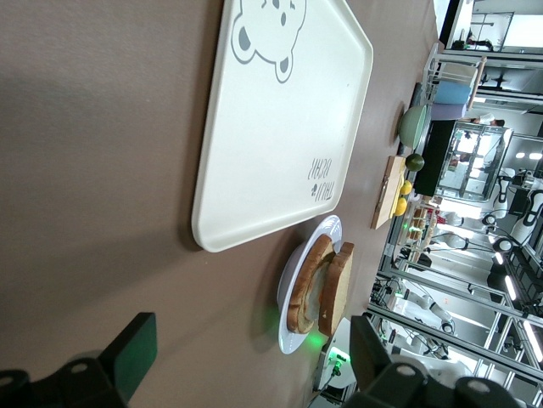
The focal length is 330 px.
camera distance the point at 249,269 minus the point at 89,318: 173 mm
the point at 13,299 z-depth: 158 mm
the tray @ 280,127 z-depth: 341 mm
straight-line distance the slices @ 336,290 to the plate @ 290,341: 115 mm
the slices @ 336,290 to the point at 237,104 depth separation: 168 mm
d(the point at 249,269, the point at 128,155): 214 mm
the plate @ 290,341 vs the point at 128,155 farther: the plate @ 290,341
